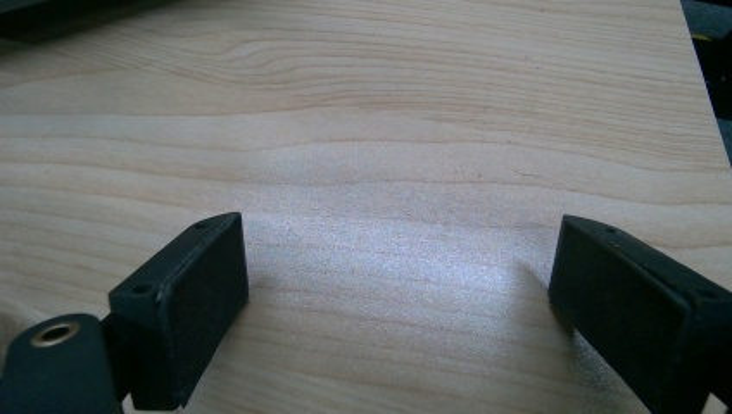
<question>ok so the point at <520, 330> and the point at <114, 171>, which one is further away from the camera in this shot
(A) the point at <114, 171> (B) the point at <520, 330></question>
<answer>A</answer>
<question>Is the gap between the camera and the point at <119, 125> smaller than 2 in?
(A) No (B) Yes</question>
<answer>A</answer>
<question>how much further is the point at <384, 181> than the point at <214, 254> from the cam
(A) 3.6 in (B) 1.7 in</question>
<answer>B</answer>
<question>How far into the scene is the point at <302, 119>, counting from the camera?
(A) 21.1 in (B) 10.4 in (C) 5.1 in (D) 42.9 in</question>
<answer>C</answer>
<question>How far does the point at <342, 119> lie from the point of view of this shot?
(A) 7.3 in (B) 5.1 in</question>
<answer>B</answer>
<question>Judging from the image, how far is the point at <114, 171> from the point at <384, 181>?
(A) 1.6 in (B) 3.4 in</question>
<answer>B</answer>
